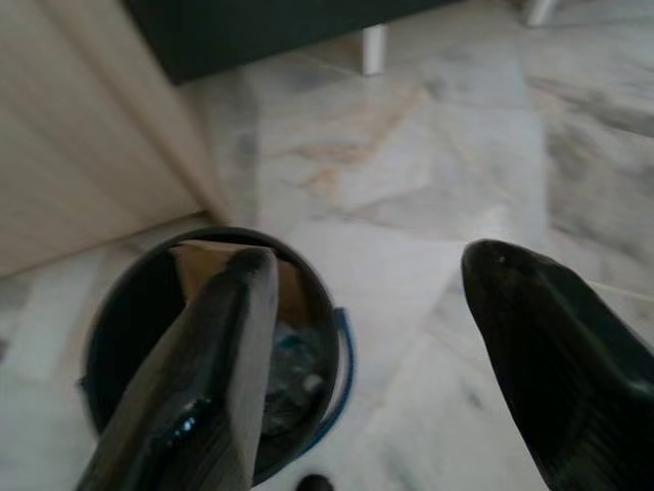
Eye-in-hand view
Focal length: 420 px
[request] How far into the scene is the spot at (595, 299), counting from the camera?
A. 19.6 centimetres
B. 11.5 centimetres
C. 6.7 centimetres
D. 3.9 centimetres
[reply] C. 6.7 centimetres
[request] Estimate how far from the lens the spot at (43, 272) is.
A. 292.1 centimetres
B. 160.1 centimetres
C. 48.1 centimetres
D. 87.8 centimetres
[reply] D. 87.8 centimetres
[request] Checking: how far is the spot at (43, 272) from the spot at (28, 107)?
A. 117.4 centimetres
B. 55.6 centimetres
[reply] B. 55.6 centimetres
